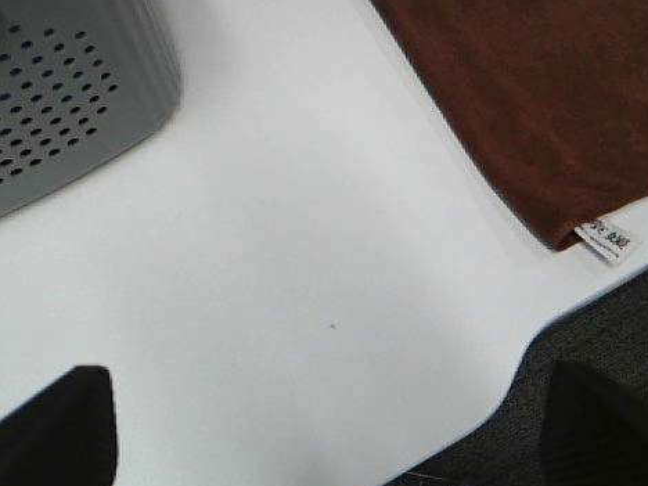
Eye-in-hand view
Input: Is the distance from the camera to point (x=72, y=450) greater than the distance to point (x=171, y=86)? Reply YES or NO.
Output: NO
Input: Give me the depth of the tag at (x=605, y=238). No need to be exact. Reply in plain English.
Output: The estimated depth of the tag at (x=605, y=238) from the camera is 35 centimeters.
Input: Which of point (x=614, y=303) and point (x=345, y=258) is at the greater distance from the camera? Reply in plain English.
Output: From the camera's viewpoint, the farther of point (x=614, y=303) and point (x=345, y=258) is point (x=614, y=303).
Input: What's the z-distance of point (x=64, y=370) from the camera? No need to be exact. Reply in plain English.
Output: Point (x=64, y=370) has a depth from the camera of 35 centimeters.
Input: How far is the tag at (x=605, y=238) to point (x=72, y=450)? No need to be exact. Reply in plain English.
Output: The distance of the tag at (x=605, y=238) from point (x=72, y=450) is about 31 centimeters.
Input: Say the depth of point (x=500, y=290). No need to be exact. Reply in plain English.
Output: The depth of point (x=500, y=290) is 35 centimeters.
